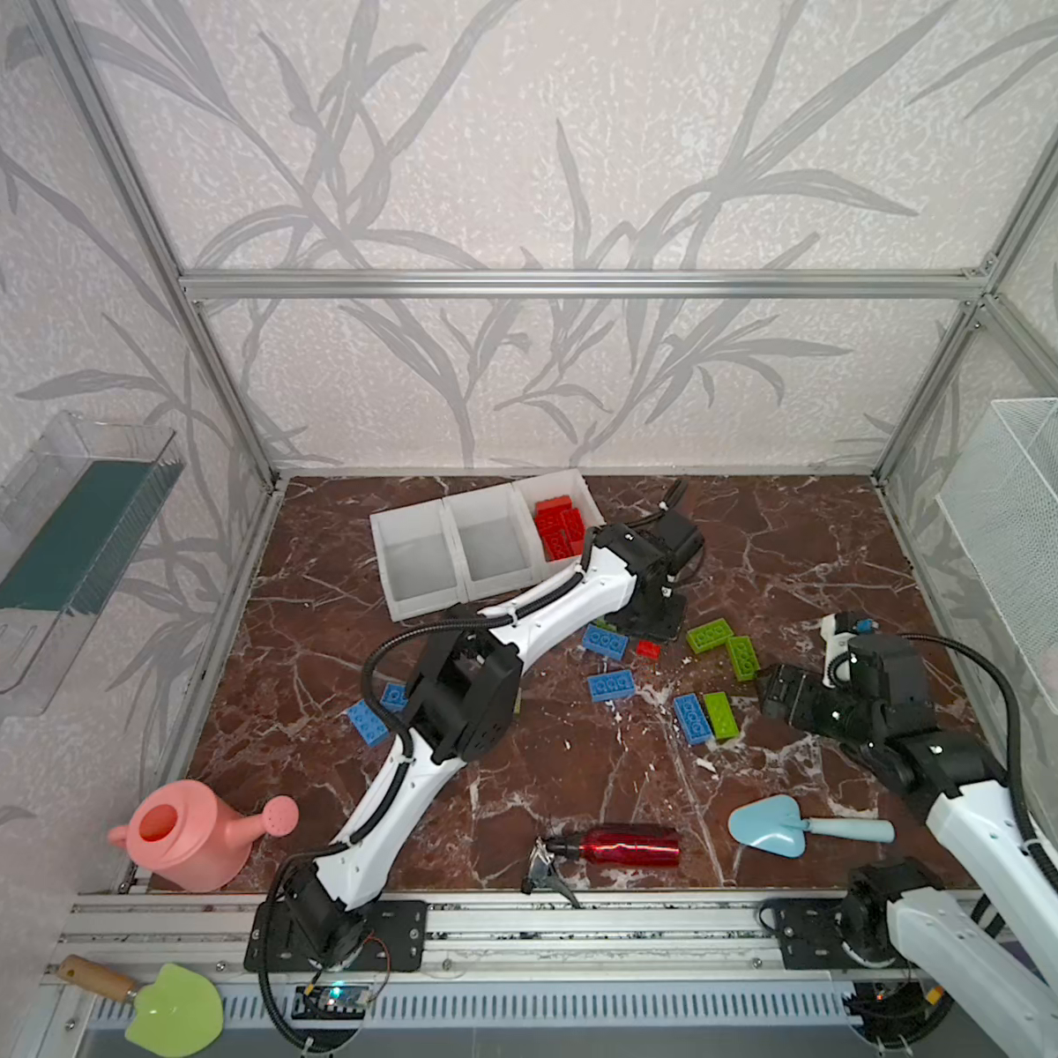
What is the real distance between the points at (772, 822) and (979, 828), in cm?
34.9
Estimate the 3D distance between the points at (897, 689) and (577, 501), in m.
0.636
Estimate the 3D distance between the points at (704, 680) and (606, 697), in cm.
15.1
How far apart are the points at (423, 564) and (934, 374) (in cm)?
91.1
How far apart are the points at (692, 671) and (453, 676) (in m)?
0.472
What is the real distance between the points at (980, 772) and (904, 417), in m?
0.789
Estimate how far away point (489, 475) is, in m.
1.238
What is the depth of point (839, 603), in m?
1.050
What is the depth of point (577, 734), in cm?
91.1
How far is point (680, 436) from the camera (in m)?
1.220
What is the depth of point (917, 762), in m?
0.561
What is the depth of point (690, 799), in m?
0.853
